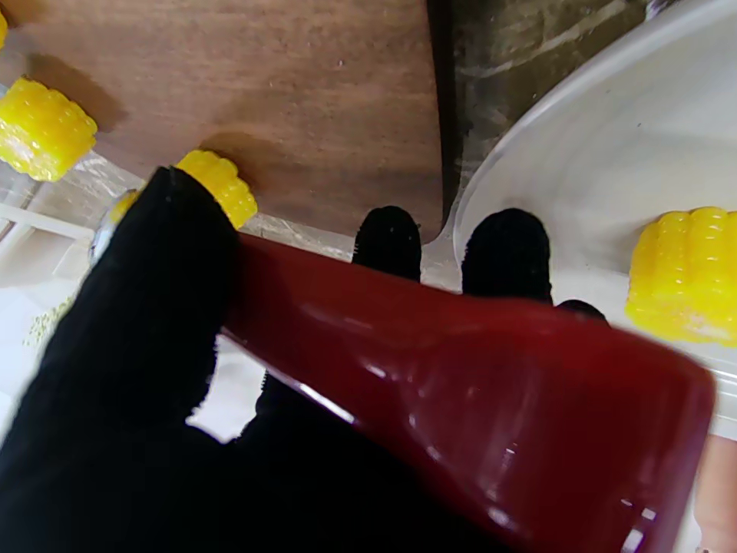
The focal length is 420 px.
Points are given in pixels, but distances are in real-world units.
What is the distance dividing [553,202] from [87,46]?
197mm

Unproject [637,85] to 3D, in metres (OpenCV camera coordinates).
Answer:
(0.067, -0.048, 0.108)

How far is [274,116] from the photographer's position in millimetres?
169

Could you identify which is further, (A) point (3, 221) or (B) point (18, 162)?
(A) point (3, 221)

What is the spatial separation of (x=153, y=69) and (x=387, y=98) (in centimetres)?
10.1

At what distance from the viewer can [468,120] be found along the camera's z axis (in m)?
0.15

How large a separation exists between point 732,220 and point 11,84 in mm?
338

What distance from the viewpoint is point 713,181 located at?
135mm

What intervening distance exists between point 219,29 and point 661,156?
0.478ft

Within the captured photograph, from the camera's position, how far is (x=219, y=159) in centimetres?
21.3

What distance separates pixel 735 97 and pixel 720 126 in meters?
0.01

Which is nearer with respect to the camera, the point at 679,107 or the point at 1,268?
the point at 679,107

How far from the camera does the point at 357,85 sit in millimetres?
139

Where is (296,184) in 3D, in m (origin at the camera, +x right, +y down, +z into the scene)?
(-0.037, -0.047, 0.216)

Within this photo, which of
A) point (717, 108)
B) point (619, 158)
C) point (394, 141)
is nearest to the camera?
point (717, 108)

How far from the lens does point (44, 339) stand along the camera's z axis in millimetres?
625

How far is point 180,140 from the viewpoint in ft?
0.70

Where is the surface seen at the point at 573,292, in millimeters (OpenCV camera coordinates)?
(97, 8, 204)

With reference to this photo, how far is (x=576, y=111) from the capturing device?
10.3cm

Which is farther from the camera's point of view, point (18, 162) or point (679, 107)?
point (18, 162)

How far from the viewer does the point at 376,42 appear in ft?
0.40

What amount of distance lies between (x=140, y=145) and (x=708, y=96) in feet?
0.83

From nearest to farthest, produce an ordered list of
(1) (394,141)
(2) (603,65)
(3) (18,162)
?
(2) (603,65)
(1) (394,141)
(3) (18,162)
